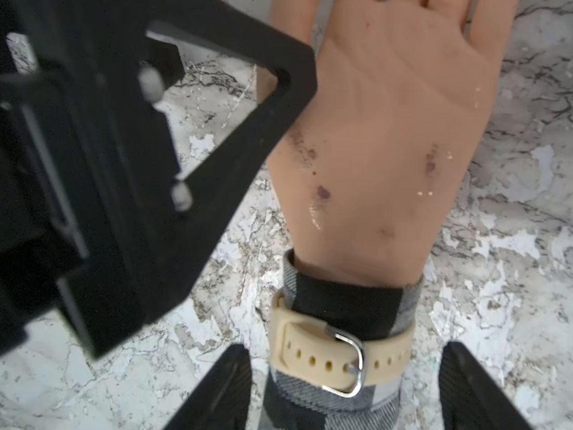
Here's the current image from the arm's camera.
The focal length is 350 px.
I need the distance between the fingertips and the watch at (x=308, y=352). -> 0.026 m.
